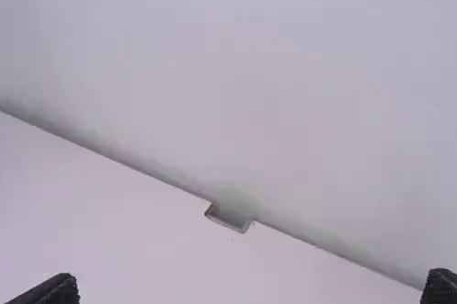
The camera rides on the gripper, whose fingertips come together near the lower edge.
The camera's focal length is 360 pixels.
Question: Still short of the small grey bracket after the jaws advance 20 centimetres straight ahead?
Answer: Yes

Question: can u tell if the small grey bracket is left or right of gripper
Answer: Left

